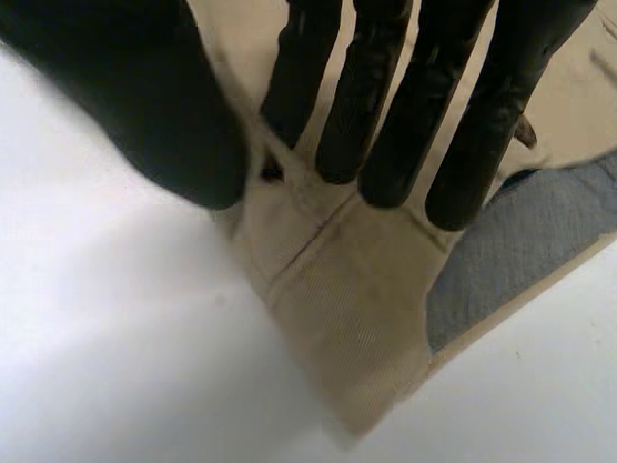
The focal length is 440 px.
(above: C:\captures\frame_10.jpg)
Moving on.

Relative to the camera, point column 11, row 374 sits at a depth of 0.13m.
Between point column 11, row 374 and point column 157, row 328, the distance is 0.04m.
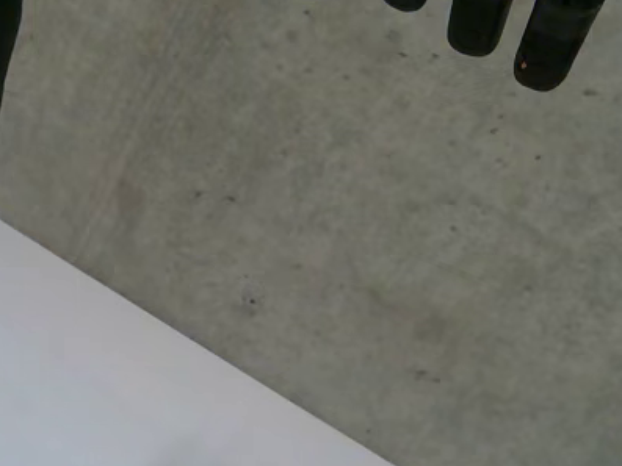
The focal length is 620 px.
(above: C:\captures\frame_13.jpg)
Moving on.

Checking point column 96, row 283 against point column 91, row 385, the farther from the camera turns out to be point column 96, row 283.
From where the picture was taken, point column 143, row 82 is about 0.68m away.
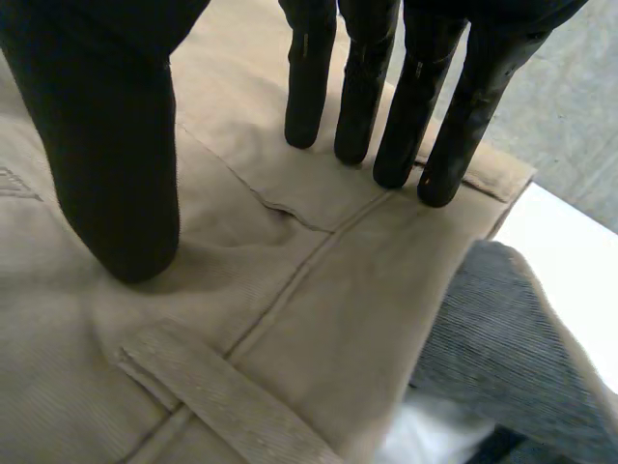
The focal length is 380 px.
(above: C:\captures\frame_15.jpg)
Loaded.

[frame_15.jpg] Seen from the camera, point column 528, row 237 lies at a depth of 0.39m.
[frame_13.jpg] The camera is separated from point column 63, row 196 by 0.72m.
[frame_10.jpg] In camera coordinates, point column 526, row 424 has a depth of 0.14m.
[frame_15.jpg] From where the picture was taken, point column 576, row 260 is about 0.38m away.
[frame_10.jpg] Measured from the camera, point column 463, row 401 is 0.14m away.
